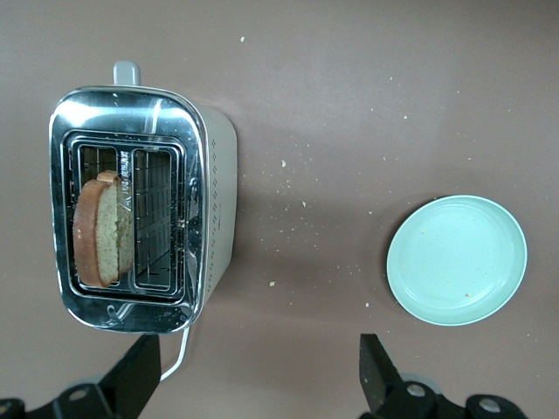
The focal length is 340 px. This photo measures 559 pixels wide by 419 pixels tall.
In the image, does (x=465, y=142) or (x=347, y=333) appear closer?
(x=465, y=142)

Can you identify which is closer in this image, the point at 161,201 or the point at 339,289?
the point at 161,201

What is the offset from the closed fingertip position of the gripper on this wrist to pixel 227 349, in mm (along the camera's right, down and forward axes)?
(-80, 162, 390)

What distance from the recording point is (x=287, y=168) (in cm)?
49.1

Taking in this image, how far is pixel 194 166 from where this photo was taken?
313mm

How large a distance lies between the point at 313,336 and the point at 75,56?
544 millimetres

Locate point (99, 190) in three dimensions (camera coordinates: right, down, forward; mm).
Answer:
(-159, -20, 291)

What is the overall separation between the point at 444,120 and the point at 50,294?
662 millimetres

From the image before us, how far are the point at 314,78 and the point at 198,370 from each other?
49.7cm

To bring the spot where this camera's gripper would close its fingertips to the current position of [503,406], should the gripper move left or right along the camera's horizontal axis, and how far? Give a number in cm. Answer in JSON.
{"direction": "right", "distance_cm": 7.1}

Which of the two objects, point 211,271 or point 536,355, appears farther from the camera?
point 536,355

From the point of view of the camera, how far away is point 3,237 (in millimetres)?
529

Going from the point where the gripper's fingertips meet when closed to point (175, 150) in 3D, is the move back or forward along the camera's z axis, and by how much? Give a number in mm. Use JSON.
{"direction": "forward", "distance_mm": 144}

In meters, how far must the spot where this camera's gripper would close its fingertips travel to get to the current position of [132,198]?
0.22

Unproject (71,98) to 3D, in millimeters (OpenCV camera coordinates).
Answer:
(-192, -105, 304)

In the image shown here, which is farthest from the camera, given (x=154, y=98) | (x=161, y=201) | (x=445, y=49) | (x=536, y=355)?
(x=536, y=355)

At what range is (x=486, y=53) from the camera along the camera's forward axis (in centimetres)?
44.9

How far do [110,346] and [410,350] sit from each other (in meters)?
0.49

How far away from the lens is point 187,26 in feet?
1.50

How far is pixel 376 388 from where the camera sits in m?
0.12

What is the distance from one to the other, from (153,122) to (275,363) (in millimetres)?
428

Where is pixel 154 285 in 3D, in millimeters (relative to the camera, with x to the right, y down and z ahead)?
(-131, 73, 346)

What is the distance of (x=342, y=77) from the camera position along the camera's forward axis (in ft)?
1.52

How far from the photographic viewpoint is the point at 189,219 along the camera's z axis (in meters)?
0.32

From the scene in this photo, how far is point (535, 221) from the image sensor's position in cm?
49.0

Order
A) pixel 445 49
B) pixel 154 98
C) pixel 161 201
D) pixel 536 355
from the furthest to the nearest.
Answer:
1. pixel 536 355
2. pixel 445 49
3. pixel 161 201
4. pixel 154 98

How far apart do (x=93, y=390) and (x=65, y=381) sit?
0.61 metres
